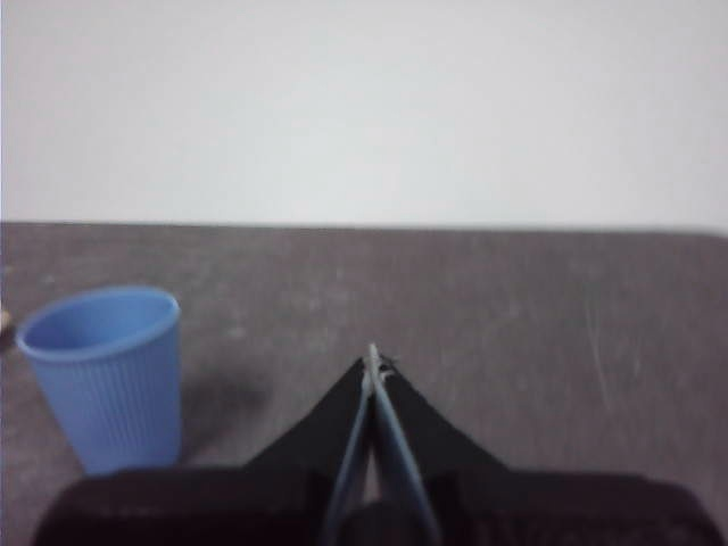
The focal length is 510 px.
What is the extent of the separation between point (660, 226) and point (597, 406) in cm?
44.8

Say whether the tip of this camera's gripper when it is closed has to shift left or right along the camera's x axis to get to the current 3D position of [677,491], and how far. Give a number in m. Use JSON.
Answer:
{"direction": "right", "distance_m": 0.034}

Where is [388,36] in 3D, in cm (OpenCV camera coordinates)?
(1.9, -29.8, 65.3)

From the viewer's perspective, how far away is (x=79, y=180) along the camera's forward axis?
78.1cm

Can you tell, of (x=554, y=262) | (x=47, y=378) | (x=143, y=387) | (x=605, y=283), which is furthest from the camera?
(x=554, y=262)

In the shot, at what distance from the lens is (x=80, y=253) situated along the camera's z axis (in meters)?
0.680

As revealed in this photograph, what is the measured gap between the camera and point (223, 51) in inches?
26.79

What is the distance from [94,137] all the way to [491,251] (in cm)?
58.9

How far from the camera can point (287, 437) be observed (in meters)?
0.089

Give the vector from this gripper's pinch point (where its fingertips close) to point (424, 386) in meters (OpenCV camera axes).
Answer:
(0.041, 0.064, 0.267)

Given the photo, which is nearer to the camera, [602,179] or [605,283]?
[605,283]

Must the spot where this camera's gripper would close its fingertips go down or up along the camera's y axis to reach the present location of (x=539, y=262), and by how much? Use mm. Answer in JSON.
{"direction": "up", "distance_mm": 37}

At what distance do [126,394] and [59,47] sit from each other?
2.088 feet

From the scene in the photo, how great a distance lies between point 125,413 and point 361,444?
21.7 centimetres

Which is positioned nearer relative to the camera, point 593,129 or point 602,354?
point 602,354

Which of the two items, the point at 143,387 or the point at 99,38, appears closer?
the point at 143,387

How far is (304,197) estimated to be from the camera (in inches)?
29.88

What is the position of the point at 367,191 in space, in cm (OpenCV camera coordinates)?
(-0.7, -11.6, 74.6)

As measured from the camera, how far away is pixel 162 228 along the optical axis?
77.2cm

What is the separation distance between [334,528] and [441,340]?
38.6cm

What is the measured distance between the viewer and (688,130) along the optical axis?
26.06 inches

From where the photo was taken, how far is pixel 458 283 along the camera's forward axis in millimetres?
568

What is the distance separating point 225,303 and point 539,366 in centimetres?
32.0

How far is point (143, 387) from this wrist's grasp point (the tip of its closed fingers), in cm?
19.7

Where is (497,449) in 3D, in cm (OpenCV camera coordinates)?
(8.1, 11.6, 33.4)

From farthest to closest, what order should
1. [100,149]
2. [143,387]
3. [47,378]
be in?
[100,149], [143,387], [47,378]

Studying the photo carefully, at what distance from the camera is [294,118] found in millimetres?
711
